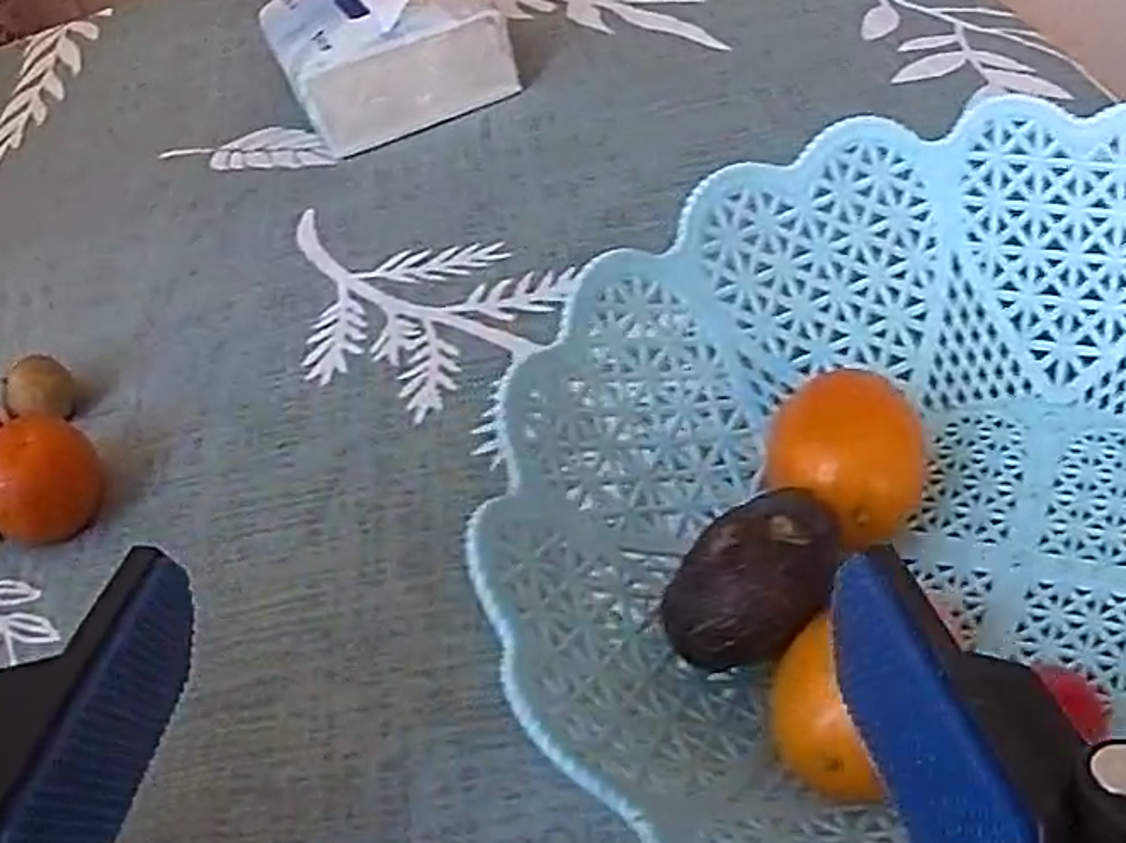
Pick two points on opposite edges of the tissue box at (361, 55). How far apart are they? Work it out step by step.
True span ~ 9.1 cm
Edges: (289, 83), (488, 8)
Apparent span = sqrt((488 - 289)**2 + (83 - 8)**2) = 213 px
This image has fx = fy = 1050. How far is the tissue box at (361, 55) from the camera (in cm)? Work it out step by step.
Distance from the camera = focal length * true span / apparent span = 1050 * 9.1 / 213 = 44.9 cm
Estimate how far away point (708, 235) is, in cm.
25.9
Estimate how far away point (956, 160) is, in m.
0.256
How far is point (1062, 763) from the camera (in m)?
0.074
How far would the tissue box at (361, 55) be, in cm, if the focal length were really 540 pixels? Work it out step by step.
Distance from the camera = focal length * true span / apparent span = 540 * 9.1 / 213 = 23.1 cm
